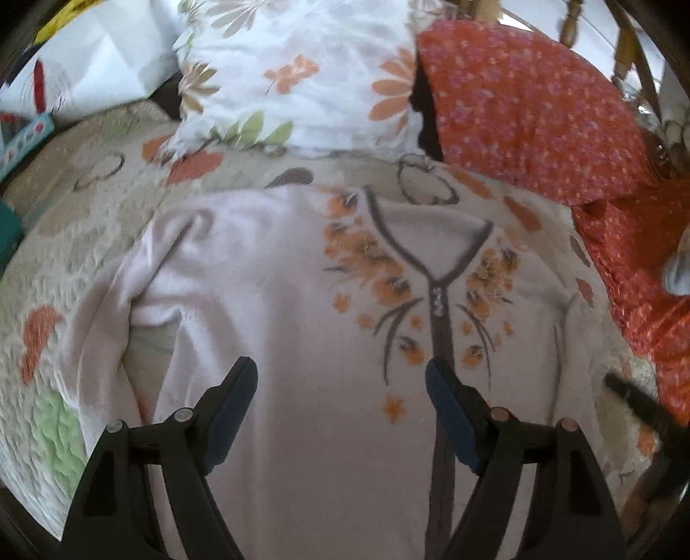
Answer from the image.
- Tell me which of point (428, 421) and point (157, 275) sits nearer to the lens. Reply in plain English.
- Point (428, 421) is closest.
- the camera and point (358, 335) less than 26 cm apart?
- yep
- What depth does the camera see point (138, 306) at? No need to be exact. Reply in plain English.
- The depth is 19 cm.
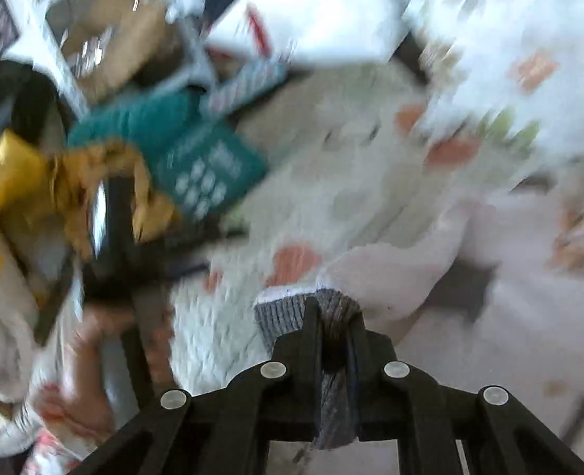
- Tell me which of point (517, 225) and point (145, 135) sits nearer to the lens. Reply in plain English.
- Point (517, 225) is closest.
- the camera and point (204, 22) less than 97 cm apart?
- yep
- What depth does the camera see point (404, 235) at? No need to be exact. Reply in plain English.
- The depth is 39 cm.
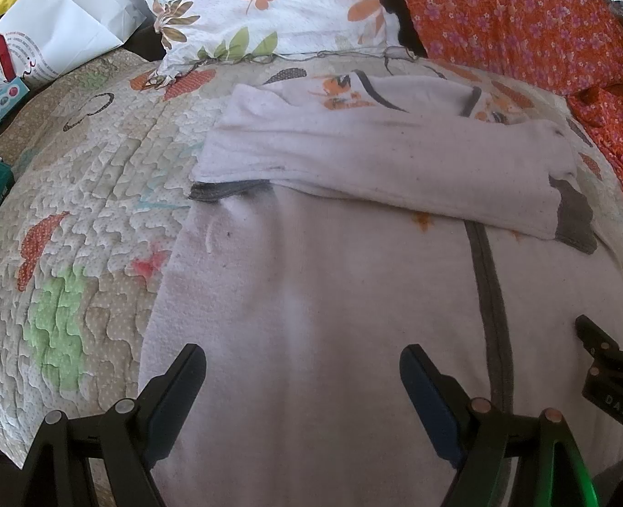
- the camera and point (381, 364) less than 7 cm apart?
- nope
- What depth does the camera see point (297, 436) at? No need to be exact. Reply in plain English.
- The depth is 11 cm.
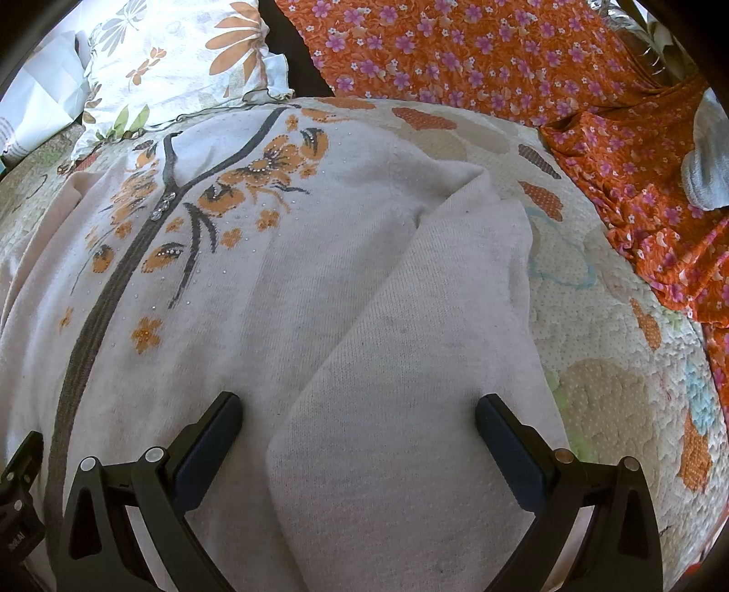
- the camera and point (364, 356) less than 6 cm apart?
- nope
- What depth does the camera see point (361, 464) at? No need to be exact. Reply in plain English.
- The depth is 9 cm.
